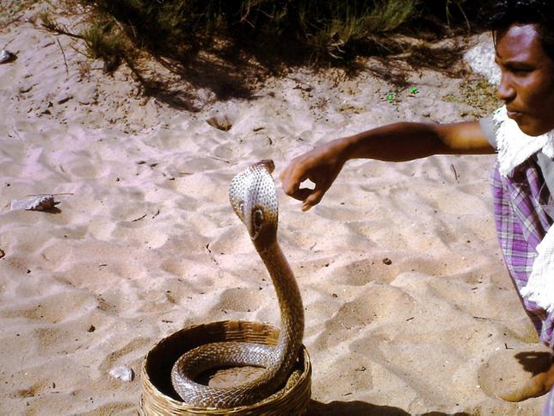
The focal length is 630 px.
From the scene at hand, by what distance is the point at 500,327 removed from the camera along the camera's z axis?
2.78m

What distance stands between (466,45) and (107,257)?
4.62m

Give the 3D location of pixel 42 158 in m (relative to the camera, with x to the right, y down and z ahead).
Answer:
(-1.71, -0.36, 4.55)

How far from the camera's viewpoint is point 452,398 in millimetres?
2410

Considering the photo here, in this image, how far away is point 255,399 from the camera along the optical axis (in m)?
2.03

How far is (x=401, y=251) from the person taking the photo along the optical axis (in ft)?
11.4

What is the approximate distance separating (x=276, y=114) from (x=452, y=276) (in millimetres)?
2590

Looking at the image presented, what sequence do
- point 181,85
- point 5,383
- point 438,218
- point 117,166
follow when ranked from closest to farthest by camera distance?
point 5,383, point 438,218, point 117,166, point 181,85

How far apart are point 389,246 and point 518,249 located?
1.09m

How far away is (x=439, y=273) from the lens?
10.7ft

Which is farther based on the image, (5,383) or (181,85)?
(181,85)

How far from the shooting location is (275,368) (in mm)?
2106

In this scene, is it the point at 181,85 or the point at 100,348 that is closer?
the point at 100,348

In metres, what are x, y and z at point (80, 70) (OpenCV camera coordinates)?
(-1.78, -1.25, 5.66)

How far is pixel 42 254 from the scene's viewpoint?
11.2 ft

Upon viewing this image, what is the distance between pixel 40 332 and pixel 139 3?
3544mm

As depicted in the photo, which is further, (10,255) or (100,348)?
(10,255)

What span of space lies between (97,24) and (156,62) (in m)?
0.60

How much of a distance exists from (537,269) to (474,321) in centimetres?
73

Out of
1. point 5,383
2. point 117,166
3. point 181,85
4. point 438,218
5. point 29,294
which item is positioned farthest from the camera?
point 181,85

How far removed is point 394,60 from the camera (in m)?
6.20

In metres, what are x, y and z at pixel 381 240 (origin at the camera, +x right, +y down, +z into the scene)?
(0.60, 0.19, 3.57)

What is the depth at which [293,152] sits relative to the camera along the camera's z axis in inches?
186
